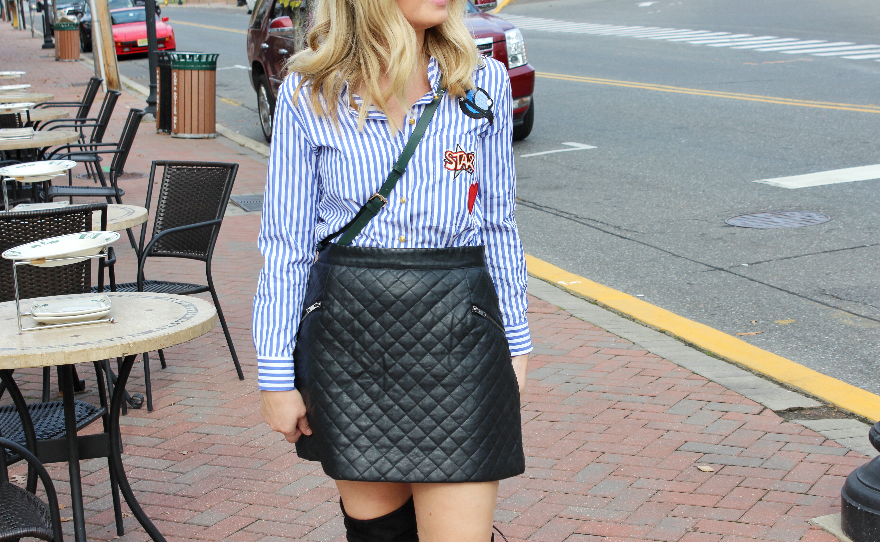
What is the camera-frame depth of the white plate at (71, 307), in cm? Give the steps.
Edges: (31, 310), (111, 303)
True size across the line of sight ≈ 25.4 cm
Apparent size = sqrt((111 - 31)^2 + (310 - 303)^2) = 80 px
Focal length ≈ 920 px
Depth = focal length * true size / apparent size = 920 * 25.4 / 80 = 292.1 cm
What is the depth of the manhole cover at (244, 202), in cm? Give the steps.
Edges: (230, 198), (263, 198)
True size across the line of sight ≈ 33.2 cm
Apparent size = 263 - 230 = 33 px
Depth = focal length * true size / apparent size = 920 * 33.2 / 33 = 925.6 cm
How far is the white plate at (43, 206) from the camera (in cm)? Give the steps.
Edges: (13, 207), (69, 204)
True size across the line of sight ≈ 27.7 cm
Apparent size = sqrt((69 - 13)^2 + (207 - 204)^2) = 56 px
Depth = focal length * true size / apparent size = 920 * 27.7 / 56 = 455.1 cm
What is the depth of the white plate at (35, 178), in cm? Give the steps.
Edges: (3, 180), (66, 175)
True size across the line of sight ≈ 30.7 cm
Apparent size = sqrt((66 - 3)^2 + (180 - 175)^2) = 63 px
Depth = focal length * true size / apparent size = 920 * 30.7 / 63 = 448.3 cm
